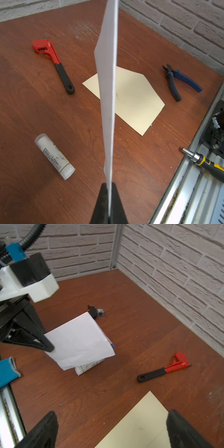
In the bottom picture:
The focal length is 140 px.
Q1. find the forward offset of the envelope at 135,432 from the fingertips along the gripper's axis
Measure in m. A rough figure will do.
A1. Around 0.16 m.

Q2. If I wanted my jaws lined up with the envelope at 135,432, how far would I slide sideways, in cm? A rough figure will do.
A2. 7 cm right.

